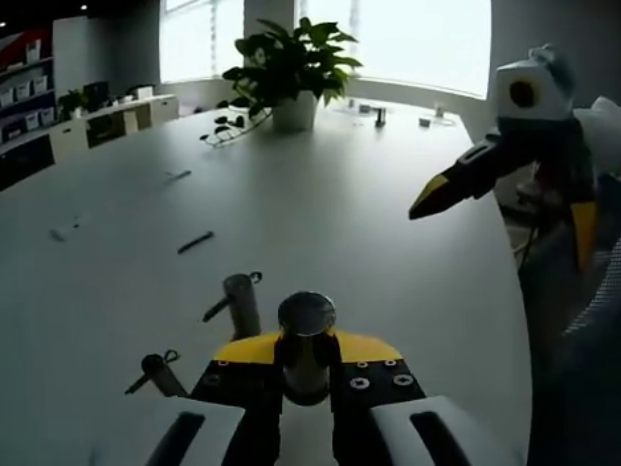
deeper object, the spot at pixel (x=423, y=92) vs the spot at pixel (x=315, y=204): The spot at pixel (x=423, y=92)
the spot at pixel (x=461, y=249) camera range: 32 centimetres
camera-to-spot at pixel (x=205, y=32) distance: 267 centimetres
